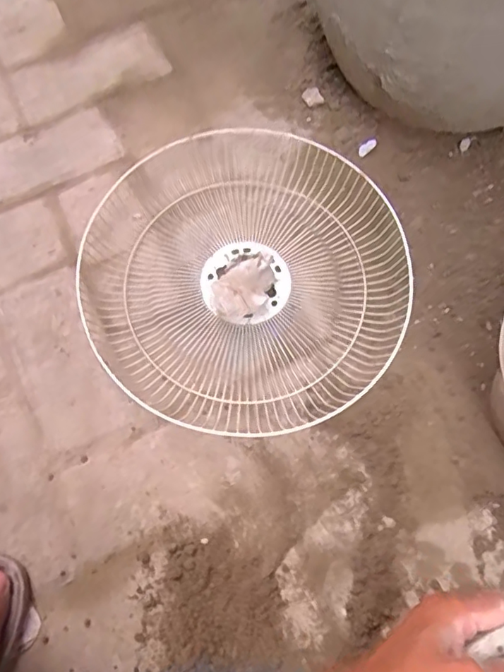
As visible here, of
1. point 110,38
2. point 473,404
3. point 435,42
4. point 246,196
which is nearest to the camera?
point 435,42

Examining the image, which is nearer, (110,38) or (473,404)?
(473,404)

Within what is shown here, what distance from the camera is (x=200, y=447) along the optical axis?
554 mm

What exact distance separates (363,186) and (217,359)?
0.258 meters

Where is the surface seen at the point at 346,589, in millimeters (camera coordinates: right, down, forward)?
(95, 253, 522)

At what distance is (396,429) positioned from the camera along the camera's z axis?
0.562 meters

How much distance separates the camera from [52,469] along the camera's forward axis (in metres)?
0.544

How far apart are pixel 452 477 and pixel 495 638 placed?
0.709ft

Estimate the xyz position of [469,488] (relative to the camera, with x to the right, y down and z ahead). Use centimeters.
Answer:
(22.6, 15.9, 54.5)

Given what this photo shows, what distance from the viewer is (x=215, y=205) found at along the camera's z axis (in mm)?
629

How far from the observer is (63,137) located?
676 millimetres

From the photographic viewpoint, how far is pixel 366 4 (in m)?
0.508

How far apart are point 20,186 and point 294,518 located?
0.512m

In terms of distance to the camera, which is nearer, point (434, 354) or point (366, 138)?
point (434, 354)

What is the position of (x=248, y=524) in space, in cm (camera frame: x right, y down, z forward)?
(-0.4, 19.3, 53.7)

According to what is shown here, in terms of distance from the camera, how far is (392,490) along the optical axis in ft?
1.785

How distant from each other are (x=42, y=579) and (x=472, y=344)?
0.514 m

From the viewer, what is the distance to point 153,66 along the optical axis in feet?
2.259

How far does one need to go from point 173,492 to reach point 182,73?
522 mm

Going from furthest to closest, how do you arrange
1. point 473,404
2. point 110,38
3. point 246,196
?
point 110,38
point 246,196
point 473,404

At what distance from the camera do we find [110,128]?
66.0 cm

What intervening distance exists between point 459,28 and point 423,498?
45.6 centimetres
